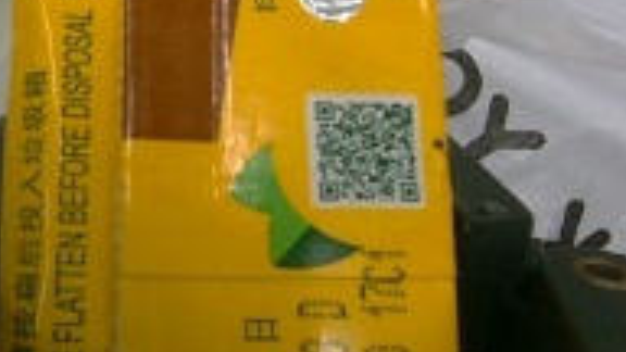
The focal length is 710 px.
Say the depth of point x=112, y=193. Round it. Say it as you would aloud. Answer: Three inches.
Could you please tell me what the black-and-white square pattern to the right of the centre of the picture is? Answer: It is a QR code printed on a yellow surface.
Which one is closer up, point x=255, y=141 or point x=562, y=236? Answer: Point x=255, y=141.
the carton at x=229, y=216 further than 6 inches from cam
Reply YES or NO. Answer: NO.
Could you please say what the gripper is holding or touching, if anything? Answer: Dark grey parts that may belong to the gripper are beside the yellow carton, but it isn't clear whether they are holding or touching it.
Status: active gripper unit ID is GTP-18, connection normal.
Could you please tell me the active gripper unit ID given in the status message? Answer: It is GTP-18.
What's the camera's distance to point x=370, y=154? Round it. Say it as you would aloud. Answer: Three inches.
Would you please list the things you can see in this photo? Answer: I can see a yellow carton with printed text and a green leaf-like design, a white sheet or bag with dark lettering, and some dark grey parts at the right.
